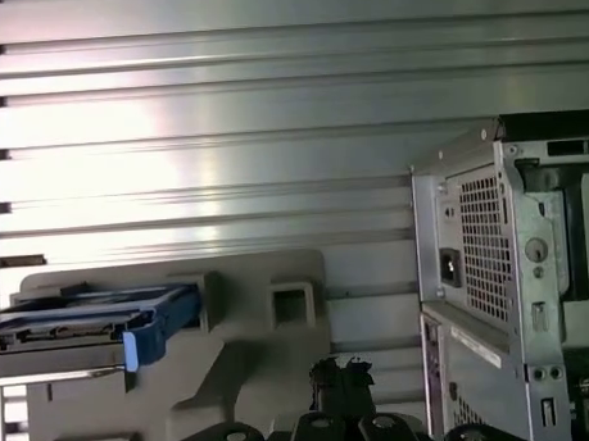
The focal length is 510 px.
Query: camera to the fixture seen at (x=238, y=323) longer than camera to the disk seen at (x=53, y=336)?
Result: Yes.
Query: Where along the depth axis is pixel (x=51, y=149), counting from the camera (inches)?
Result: The depth is 14.8 inches.
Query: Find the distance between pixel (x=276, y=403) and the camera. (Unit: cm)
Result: I'd say 36.8 centimetres.
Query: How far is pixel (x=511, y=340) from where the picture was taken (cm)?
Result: The depth is 21.1 centimetres.
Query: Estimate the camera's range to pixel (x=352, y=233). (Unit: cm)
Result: Pixel (x=352, y=233) sits about 37.4 centimetres away.
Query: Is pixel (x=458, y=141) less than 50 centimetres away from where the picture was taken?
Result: Yes.
